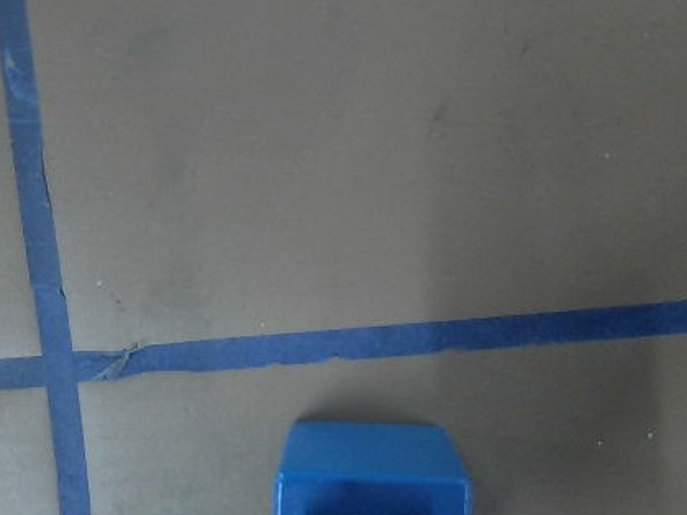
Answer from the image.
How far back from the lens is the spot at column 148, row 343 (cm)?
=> approximately 23.5 centimetres
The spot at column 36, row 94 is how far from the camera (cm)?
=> approximately 23.2 centimetres
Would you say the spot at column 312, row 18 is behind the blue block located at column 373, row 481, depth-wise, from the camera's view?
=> yep
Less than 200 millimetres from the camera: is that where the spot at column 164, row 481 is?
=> nope
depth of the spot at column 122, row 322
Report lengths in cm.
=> approximately 23.5 centimetres
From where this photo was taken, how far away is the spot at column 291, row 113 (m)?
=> approximately 0.231 metres
